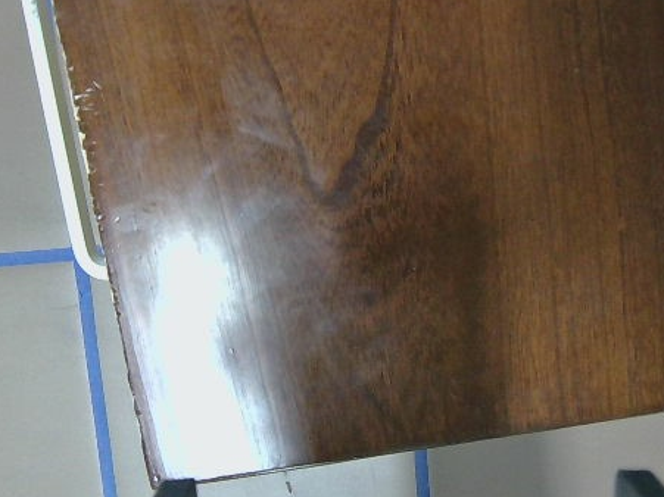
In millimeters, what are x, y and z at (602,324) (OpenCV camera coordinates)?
(117, 33, 293)

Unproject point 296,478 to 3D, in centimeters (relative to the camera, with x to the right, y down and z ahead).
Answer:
(-2.7, 17.7, 52.6)

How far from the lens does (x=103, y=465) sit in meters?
0.529

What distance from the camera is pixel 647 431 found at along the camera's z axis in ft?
1.698

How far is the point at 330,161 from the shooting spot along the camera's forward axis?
0.288 metres

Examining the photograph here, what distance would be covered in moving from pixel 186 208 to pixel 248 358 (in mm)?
70

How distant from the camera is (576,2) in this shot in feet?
0.912

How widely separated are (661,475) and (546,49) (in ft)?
1.278

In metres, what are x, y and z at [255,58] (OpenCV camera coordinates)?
(-0.032, -0.079, 0.283)

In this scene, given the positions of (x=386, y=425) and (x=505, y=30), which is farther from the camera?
(x=386, y=425)

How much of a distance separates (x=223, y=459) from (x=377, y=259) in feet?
0.368

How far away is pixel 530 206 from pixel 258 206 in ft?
0.380

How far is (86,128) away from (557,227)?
203 mm

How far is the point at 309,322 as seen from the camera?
0.971 ft

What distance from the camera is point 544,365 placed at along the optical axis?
296mm

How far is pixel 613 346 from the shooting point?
29.4 cm

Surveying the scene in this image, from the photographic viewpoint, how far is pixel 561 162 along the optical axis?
0.937 ft

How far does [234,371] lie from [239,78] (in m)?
0.125

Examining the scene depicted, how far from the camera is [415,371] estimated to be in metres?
0.298
